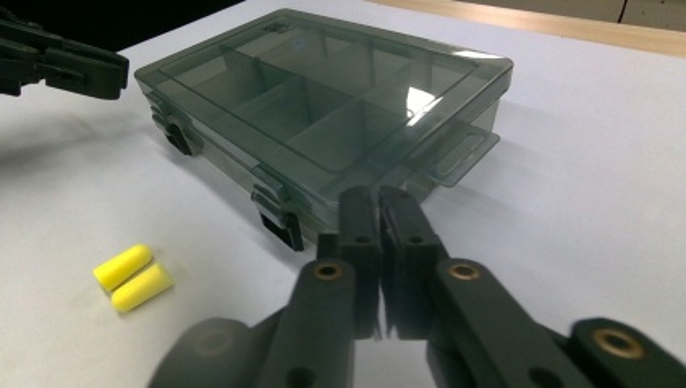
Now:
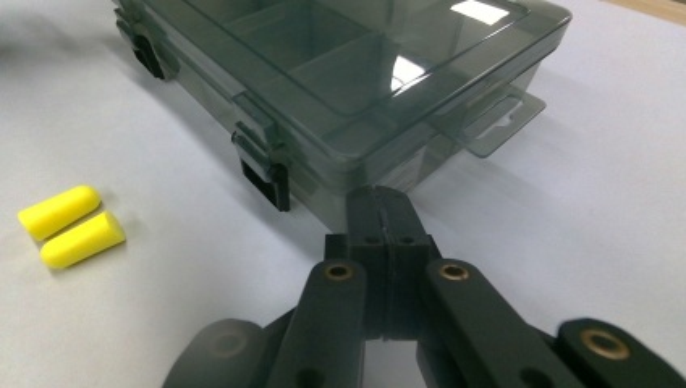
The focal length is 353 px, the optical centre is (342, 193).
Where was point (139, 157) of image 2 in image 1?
[179, 218]
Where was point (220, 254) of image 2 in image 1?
[250, 288]
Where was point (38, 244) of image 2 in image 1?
[107, 294]
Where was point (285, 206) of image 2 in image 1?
[299, 246]
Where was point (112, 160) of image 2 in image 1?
[158, 223]
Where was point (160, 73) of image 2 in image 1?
[189, 150]
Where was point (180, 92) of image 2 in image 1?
[206, 164]
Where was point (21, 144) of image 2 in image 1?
[87, 218]
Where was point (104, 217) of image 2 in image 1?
[156, 267]
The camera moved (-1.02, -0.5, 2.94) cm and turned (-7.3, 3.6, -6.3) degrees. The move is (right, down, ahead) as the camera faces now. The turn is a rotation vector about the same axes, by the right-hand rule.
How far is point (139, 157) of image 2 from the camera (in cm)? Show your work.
Same point in image 1: (179, 218)
Lens distortion: small
Corrected for the turn = (179, 218) rotated by (7.3, -3.6, 6.3) degrees = (152, 153)
Parallax in x = 152 - 139 = 13 px
Pixels from centre = 152 - 342 = -190 px
Depth = (focal length · move right - pixels from centre · move ahead) / parallax = (353 · (-1.02) - (-190) · 2.94) / 13 = (-360.06 - (-558.6)) / 13 = 198.54 / 13 = 15.3 cm
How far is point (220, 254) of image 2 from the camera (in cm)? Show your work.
Same point in image 1: (250, 288)
Lens distortion: small
Corrected for the turn = (250, 288) rotated by (7.3, -3.6, 6.3) degrees = (221, 231)
Parallax in y = 231 - 254 = -23 px
Pixels from centre = 231 - 193 = 38 px
Depth = (focal length · move down - pixels from centre · move ahead) / parallax = (353 · (-0.5) - 38 · 2.94) / (-23) = (-176.5 - 111.72) / (-23) = -288.22 / (-23) = 12.5 cm
